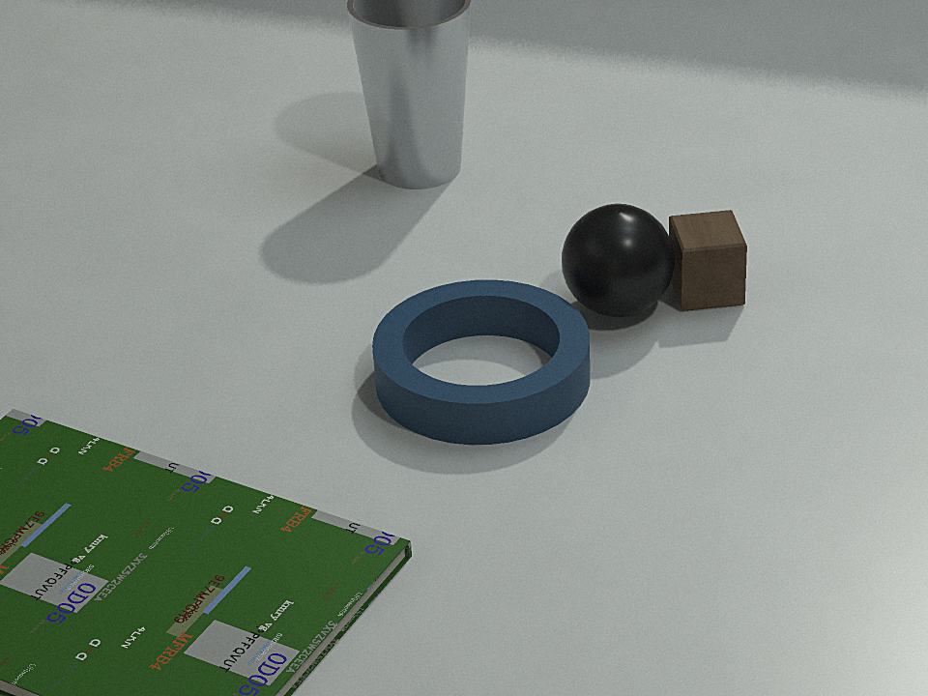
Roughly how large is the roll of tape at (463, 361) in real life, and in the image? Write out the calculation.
Physical size: about 10.2 cm
Opposite edges: (374, 364), (589, 359)
Apparent size = sqrt((589 - 374)^2 + (364 - 359)^2) = 215 px
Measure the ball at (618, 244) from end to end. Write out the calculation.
Physical size: about 5.5 cm
Opposite edges: (618, 204), (618, 316)
Apparent size = 316 - 204 = 112 px
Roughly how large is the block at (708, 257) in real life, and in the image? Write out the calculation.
Physical size: about 4.8 cm
Opposite edges: (704, 213), (713, 307)
Apparent size = sqrt((713 - 704)^2 + (307 - 213)^2) = 94 px
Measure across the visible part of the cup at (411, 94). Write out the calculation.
Physical size: about 5.5 cm
Opposite edges: (363, 94), (464, 94)
Apparent size = 464 - 363 = 101 px
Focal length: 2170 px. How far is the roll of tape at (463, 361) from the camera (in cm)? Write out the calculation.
Distance from the camera = focal length * physical size / apparent size = 2170 * 10.2 / 215 = 102.9 cm
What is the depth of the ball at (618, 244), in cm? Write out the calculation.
Distance from the camera = focal length * physical size / apparent size = 2170 * 5.5 / 112 = 106.6 cm
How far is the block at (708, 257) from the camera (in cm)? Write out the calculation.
Distance from the camera = focal length * physical size / apparent size = 2170 * 4.8 / 94 = 110.8 cm
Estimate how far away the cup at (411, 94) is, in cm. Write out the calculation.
Distance from the camera = focal length * physical size / apparent size = 2170 * 5.5 / 101 = 118.2 cm
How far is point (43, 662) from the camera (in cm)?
89.3
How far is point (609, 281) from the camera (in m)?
1.065
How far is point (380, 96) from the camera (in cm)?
117.8
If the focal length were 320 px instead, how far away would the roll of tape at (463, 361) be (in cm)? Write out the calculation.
Distance from the camera = focal length * physical size / apparent size = 320 * 10.2 / 215 = 15.2 cm
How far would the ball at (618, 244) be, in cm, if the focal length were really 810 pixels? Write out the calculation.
Distance from the camera = focal length * physical size / apparent size = 810 * 5.5 / 112 = 39.8 cm
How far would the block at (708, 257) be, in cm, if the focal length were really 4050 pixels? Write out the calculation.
Distance from the camera = focal length * physical size / apparent size = 4050 * 4.8 / 94 = 206.8 cm
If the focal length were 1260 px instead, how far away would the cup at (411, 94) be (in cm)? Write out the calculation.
Distance from the camera = focal length * physical size / apparent size = 1260 * 5.5 / 101 = 68.6 cm
